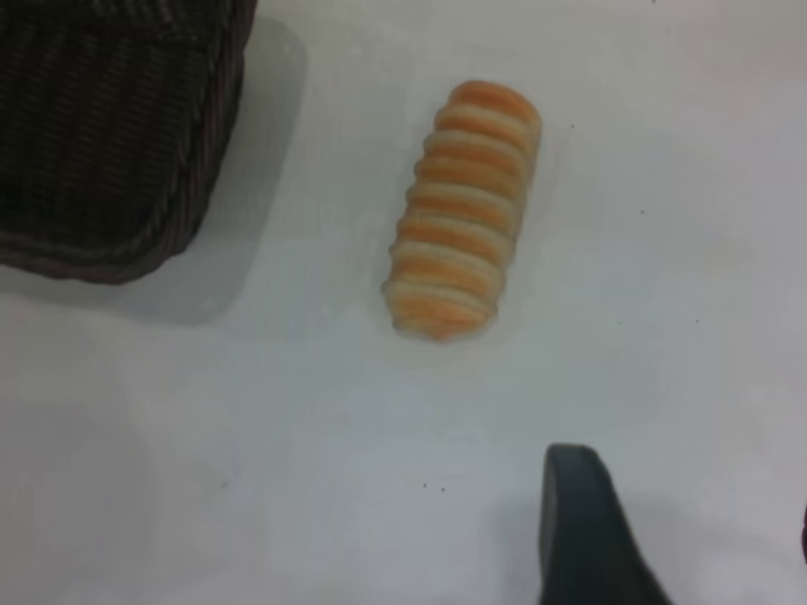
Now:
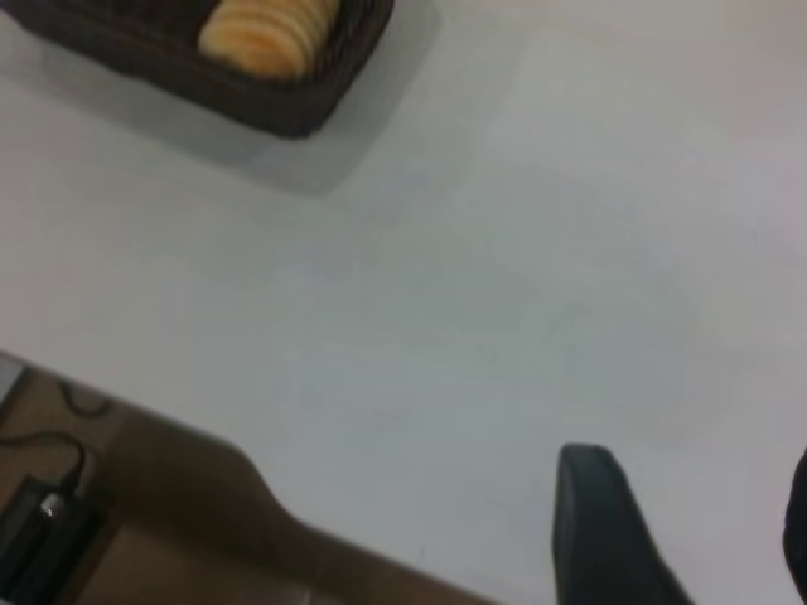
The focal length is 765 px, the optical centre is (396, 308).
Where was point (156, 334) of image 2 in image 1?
[66, 539]
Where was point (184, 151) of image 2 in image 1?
[50, 306]
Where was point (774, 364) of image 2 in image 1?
[746, 426]
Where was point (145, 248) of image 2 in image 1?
[32, 437]
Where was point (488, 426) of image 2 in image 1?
[446, 569]
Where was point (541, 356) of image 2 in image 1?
[489, 471]
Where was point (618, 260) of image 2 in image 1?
[555, 334]
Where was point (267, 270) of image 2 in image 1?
[171, 433]
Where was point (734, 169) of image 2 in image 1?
[668, 190]
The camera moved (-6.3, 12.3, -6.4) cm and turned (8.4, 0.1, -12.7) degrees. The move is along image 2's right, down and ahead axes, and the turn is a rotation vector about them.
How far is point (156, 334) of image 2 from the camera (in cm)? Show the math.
Match in image 1: (66, 539)
Lens distortion: small
Without the rotation = (66, 539) rotated by (-8.4, -0.1, 12.7) degrees = (-10, 583)
Shift in y = 583 - 334 = 249 px
Pixels from centre = 583 - 308 = 275 px
Depth = (focal length × move down - pixels from centre × move ahead) / shift = (765 × 12.3 - 275 × (-6.4)) / 249 = (9409.5 - (-1760)) / 249 = 11169.5 / 249 = 44.9 cm
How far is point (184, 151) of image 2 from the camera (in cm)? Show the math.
Match in image 1: (50, 306)
Lens distortion: small
Without the rotation = (50, 306) rotated by (-8.4, -0.1, 12.7) degrees = (44, 341)
Shift in y = 341 - 151 = 190 px
Pixels from centre = 341 - 308 = 33 px
Depth = (focal length × move down - pixels from centre × move ahead) / shift = (765 × 12.3 - 33 × (-6.4)) / 190 = (9409.5 - (-211.2)) / 190 = 9620.7 / 190 = 50.6 cm
